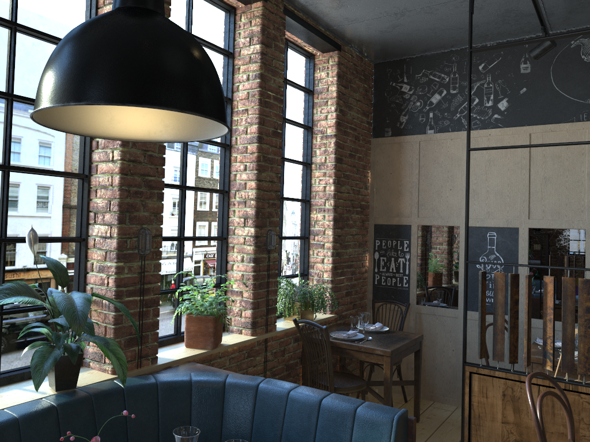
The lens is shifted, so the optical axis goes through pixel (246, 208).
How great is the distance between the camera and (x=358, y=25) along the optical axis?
4.31 m

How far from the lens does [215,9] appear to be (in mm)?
3650

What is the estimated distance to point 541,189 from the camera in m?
4.30

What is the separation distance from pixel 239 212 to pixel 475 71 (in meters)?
2.71

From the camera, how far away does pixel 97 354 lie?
2645 millimetres

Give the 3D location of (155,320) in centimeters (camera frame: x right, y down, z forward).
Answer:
(-50, 62, 280)

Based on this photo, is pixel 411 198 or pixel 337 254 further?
pixel 411 198

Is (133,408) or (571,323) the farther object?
(571,323)

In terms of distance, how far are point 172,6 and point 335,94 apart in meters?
1.85

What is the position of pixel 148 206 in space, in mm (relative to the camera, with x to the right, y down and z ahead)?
(-534, -6, 2756)

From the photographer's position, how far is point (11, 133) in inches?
94.7

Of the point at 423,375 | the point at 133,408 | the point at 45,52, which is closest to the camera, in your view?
the point at 133,408

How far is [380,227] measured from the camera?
5126 mm

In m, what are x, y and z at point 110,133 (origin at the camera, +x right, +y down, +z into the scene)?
(-0.43, -0.24, 1.62)

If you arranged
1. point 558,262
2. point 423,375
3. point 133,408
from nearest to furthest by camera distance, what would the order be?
point 133,408 < point 558,262 < point 423,375

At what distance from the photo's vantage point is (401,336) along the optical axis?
4.15 metres

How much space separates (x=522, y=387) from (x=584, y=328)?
0.46 metres

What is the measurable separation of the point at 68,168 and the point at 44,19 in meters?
0.76

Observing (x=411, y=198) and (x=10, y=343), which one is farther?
(x=411, y=198)

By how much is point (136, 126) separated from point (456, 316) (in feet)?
13.1

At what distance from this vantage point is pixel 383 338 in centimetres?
404

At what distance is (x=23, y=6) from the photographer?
2478 millimetres

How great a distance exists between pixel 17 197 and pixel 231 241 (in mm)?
1615
